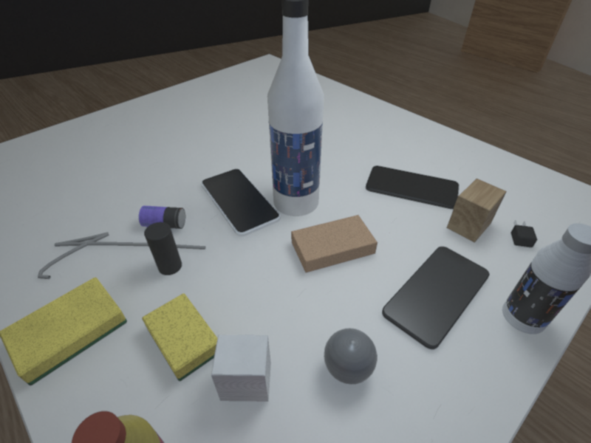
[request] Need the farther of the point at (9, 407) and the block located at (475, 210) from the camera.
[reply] the point at (9, 407)
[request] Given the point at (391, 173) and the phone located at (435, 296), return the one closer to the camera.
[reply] the phone located at (435, 296)
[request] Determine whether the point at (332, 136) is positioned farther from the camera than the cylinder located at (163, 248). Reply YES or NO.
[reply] YES
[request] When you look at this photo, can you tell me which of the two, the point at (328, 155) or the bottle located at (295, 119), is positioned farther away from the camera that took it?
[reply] the point at (328, 155)
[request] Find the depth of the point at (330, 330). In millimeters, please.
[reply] 456 millimeters
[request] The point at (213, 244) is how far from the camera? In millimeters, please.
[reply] 560 millimeters
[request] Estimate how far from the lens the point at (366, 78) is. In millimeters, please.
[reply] 2551 millimeters
